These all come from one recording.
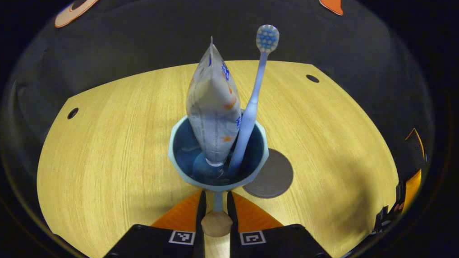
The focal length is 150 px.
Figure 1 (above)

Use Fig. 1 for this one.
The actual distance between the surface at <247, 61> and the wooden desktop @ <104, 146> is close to 0.544m.
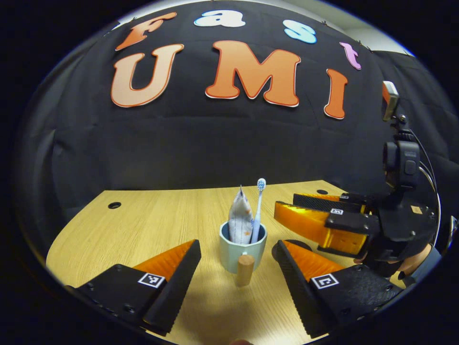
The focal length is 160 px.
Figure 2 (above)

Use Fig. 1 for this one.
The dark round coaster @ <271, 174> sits 0.243m from the camera.
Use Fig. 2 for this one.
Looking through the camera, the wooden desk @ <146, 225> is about 0.368m away.
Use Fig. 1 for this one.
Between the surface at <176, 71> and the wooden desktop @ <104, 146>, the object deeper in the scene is the surface at <176, 71>.
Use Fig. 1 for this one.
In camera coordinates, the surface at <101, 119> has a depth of 0.284m.
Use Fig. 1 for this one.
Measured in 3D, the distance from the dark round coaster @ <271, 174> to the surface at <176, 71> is 0.460m.
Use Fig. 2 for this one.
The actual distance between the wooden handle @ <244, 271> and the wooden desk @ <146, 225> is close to 0.323m.
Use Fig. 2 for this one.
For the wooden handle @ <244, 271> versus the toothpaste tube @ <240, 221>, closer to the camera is the wooden handle.
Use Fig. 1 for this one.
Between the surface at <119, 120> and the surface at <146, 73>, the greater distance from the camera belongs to the surface at <146, 73>.
